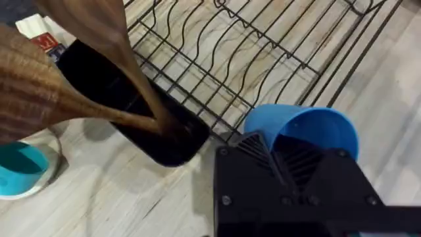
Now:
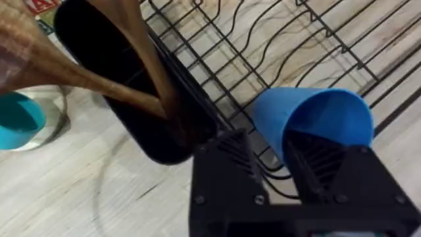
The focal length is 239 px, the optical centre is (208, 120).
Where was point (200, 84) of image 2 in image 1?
[181, 103]
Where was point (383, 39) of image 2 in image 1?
[316, 43]
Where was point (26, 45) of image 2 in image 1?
[54, 89]
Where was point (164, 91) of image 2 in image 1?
[158, 110]
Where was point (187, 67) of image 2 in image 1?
[166, 91]
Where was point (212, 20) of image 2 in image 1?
[179, 50]
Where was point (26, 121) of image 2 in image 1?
[29, 165]
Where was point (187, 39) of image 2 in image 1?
[161, 69]
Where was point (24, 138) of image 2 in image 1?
[32, 180]
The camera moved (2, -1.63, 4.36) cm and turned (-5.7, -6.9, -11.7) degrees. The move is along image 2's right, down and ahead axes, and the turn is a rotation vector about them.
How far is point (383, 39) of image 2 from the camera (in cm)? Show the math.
Same point in image 1: (316, 43)
Lens distortion: small
Without the rotation = (316, 43) rotated by (5.7, 6.9, 11.7) degrees = (375, 39)
Disparity in x = 375 - 383 = -8 px, too small to triangulate
Depth by eye: about 31.4 cm
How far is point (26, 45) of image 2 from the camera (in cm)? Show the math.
Same point in image 1: (54, 89)
Lens distortion: small
Without the rotation = (54, 89) rotated by (5.7, 6.9, 11.7) degrees = (100, 41)
Disparity in x = 100 - 26 = 74 px
Pixels from centre = 100 - 208 = -108 px
Depth = (focal length * move right - pixels from centre * move ahead) / disparity = (239 * 2 - (-108) * 4.36) / 74 = (478 - (-470.88)) / 74 = 948.88 / 74 = 12.8 cm
